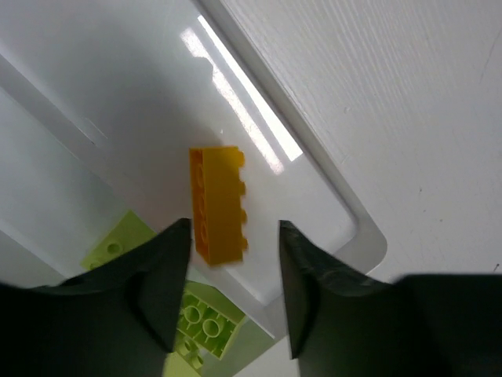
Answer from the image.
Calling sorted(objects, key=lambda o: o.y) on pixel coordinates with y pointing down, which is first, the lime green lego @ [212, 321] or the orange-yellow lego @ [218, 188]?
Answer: the orange-yellow lego
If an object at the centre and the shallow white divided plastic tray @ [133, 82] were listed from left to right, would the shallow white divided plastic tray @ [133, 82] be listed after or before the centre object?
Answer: before
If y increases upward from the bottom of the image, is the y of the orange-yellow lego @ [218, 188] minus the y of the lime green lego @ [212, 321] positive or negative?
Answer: positive
